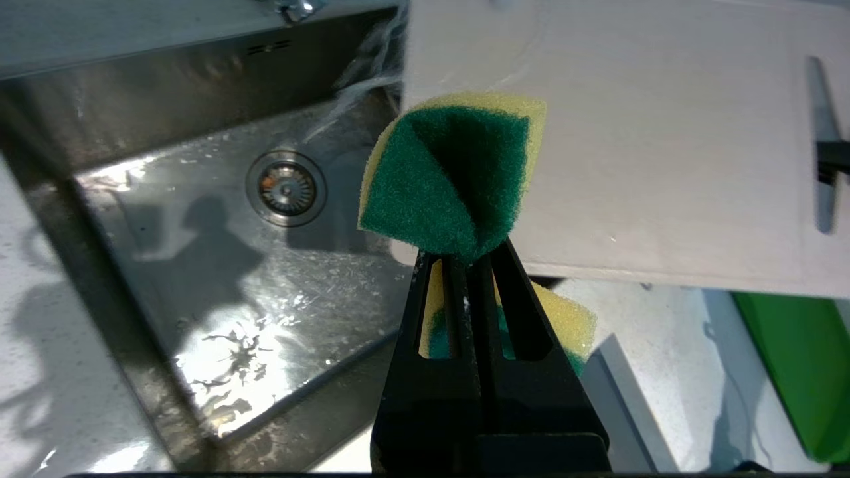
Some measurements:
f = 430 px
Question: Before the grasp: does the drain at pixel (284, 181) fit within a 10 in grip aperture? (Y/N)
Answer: Y

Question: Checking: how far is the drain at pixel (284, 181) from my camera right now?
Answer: ~65.8 cm

